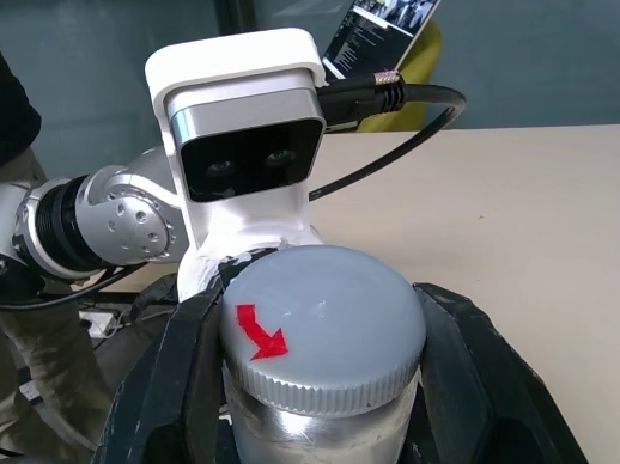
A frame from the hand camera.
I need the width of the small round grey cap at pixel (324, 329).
About 4.9 centimetres.
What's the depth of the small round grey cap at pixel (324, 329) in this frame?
About 11.3 centimetres.
